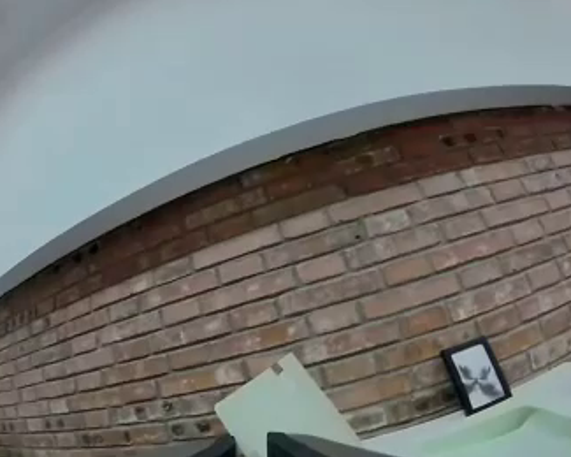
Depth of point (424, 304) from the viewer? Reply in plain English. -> Depth: 54.5 cm.
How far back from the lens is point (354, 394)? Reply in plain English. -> Depth: 48.6 cm.
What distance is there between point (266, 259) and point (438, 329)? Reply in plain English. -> About 42.2 cm.
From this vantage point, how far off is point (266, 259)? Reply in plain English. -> 62.8 cm from the camera.
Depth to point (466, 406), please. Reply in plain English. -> Roughly 40.2 cm from the viewpoint.
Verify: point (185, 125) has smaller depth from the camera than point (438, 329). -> No.
